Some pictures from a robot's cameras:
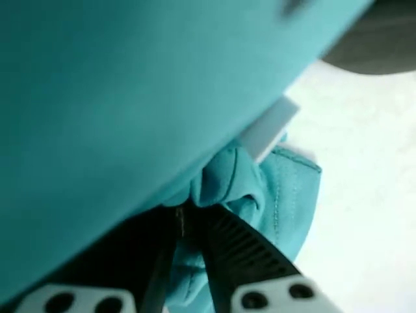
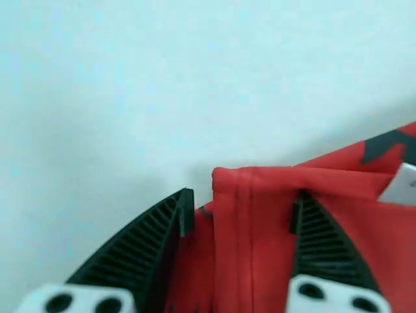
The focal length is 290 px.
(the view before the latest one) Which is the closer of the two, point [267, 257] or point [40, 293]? point [40, 293]
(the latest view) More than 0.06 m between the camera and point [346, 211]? yes
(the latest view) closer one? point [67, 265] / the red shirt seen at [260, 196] the red shirt seen at [260, 196]
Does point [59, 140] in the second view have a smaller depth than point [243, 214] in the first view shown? no
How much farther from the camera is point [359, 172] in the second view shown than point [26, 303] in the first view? 0.057 m
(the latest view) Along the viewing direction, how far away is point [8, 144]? 0.187 m
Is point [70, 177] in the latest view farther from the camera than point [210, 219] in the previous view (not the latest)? yes
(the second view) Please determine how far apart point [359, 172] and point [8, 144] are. 0.200 m
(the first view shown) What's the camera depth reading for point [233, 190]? 0.110 m
